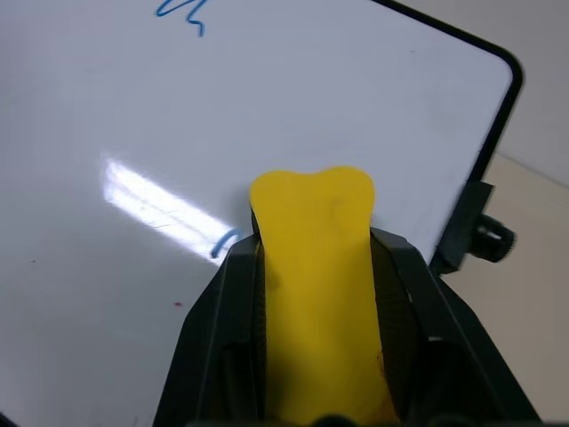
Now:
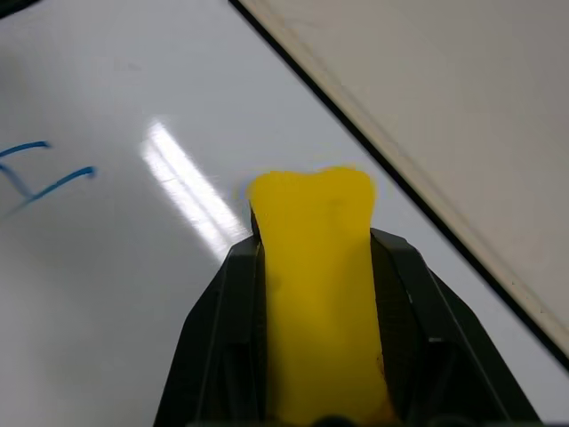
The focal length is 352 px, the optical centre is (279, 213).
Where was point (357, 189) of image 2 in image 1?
moved
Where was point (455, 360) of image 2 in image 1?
on the gripper
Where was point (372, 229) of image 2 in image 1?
on the gripper
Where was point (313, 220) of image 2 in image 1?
moved
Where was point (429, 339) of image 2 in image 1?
on the gripper
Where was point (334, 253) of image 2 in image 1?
moved
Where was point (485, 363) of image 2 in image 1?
on the gripper
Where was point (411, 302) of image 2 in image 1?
on the gripper
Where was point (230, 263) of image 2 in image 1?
on the gripper
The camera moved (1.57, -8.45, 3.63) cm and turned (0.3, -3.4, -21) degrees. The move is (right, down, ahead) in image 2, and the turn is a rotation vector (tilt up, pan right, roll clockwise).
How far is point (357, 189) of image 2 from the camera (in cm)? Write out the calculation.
In image 1: it moved, so can't triangulate
Depth by eye: about 10.1 cm
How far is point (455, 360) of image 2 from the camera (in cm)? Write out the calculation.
In image 1: it moves with the camera, so can't triangulate
Depth by eye: about 6.2 cm
